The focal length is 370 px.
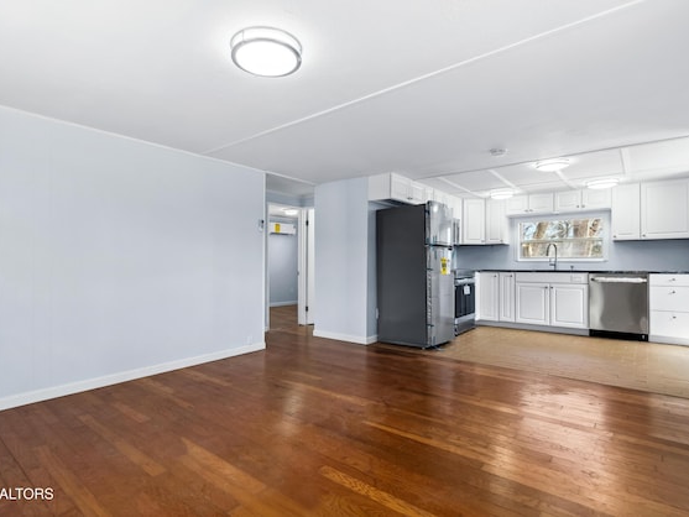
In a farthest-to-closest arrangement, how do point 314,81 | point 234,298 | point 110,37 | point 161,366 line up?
1. point 234,298
2. point 161,366
3. point 314,81
4. point 110,37

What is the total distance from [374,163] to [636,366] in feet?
12.1

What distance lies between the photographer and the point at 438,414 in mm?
2768

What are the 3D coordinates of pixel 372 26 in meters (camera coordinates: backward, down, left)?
(-1.91, -1.20, -0.15)

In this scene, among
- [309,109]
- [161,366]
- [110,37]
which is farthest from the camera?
[161,366]

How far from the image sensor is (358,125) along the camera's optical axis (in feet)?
10.7

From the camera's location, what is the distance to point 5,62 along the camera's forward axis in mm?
2244

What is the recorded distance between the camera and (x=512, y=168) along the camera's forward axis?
15.8ft

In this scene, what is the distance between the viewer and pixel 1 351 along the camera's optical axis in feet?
9.33

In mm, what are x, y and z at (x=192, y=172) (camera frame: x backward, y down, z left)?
(-4149, -965, 1711)

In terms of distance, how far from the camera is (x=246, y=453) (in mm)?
2194

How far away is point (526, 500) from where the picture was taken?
1.76 m

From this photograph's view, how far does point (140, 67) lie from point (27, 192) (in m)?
1.62

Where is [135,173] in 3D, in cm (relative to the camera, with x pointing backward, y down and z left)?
(-365, -84, 207)

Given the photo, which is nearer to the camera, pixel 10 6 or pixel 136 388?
pixel 10 6

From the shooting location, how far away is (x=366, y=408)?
2.88 meters

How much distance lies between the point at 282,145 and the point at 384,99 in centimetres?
143

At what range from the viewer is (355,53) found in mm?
2151

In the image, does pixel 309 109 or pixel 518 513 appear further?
pixel 309 109

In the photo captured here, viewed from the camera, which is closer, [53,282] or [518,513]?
[518,513]

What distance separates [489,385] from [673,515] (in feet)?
5.87

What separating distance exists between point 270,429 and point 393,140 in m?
2.78

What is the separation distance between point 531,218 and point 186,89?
20.8 ft
